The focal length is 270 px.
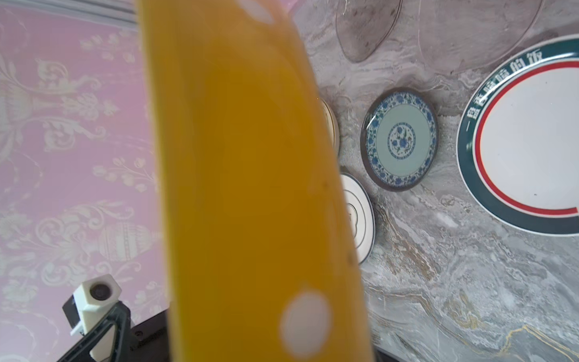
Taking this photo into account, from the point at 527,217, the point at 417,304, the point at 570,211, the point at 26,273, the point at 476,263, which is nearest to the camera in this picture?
the point at 570,211

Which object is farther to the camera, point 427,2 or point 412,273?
point 412,273

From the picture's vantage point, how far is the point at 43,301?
1.911 ft

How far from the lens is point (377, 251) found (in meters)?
0.477

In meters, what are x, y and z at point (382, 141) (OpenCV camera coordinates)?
(0.162, -0.064, 0.446)

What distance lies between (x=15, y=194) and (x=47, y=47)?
285 millimetres

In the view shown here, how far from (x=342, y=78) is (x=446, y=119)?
0.239 meters

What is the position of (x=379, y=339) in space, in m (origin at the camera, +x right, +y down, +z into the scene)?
(0.174, 0.282, 0.484)

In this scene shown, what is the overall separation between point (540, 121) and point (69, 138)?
80.9cm

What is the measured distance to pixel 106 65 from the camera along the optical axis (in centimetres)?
67.0

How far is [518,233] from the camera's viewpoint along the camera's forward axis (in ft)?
0.918

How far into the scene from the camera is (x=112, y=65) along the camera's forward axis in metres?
0.676

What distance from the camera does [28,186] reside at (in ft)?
1.941

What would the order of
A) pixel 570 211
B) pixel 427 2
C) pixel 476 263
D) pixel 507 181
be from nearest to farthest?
pixel 570 211
pixel 507 181
pixel 476 263
pixel 427 2

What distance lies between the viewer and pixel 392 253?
0.446 m

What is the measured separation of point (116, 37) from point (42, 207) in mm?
381

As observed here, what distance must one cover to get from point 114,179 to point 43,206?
12.4 centimetres

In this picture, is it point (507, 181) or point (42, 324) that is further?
point (42, 324)

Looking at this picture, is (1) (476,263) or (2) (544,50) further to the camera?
(1) (476,263)

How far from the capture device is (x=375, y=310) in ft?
1.610

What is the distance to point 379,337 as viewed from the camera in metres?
0.483

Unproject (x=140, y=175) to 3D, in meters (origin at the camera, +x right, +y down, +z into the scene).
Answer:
(-0.340, -0.010, 0.677)

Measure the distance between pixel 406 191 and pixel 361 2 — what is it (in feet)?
1.066
